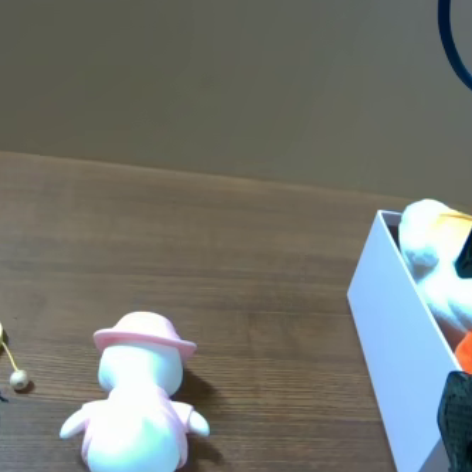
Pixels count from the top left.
How long is a straight line from the fingertips to the duck toy seen at (138, 425)? (Unit: centimetres) Tell me briefly.
=> The fingertips are 15.6 cm from the duck toy seen at (138, 425).
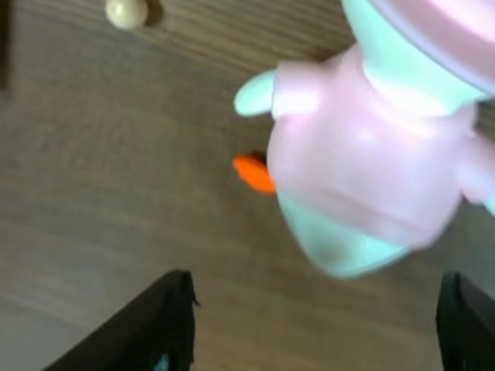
How long is a straight line from the fingertips to the pink-hatted doll? (Unit: centimetres) Tell me briefly.
=> The fingertips are 6.3 cm from the pink-hatted doll.
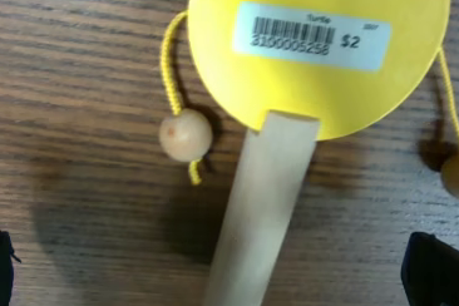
How long is a straight line from the fingertips to the white barcode sticker? (Unit: centimetres) Tell me briefly.
=> The fingertips are 5.3 cm from the white barcode sticker.
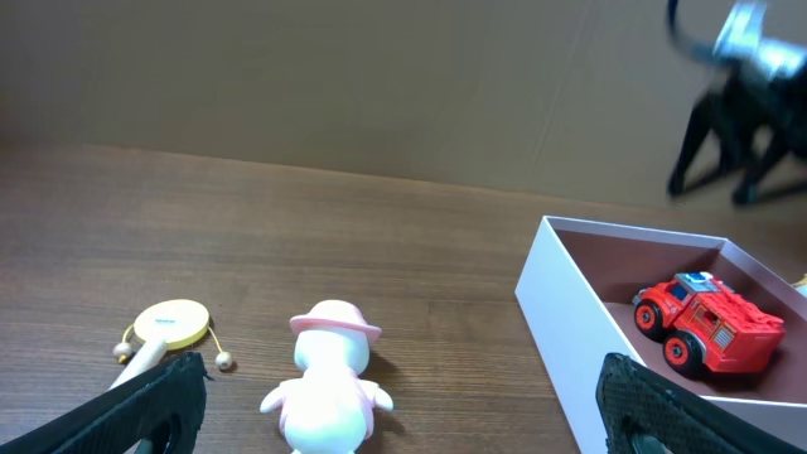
How long is a straight line from the fingertips to the red fire truck? (Unit: centimetres) Tell me briefly.
=> The fingertips are 34.0 cm from the red fire truck.
